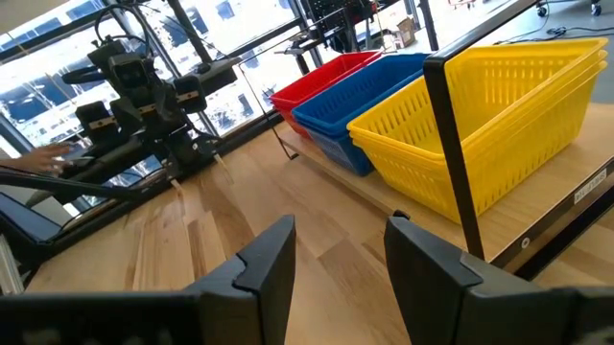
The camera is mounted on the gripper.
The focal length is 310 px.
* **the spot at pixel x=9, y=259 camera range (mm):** 562
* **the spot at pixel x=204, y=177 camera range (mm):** 645
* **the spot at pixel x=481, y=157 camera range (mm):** 193
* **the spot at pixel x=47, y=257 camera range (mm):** 636
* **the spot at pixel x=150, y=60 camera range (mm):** 531
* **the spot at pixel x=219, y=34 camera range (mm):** 3861
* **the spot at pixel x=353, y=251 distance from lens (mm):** 310
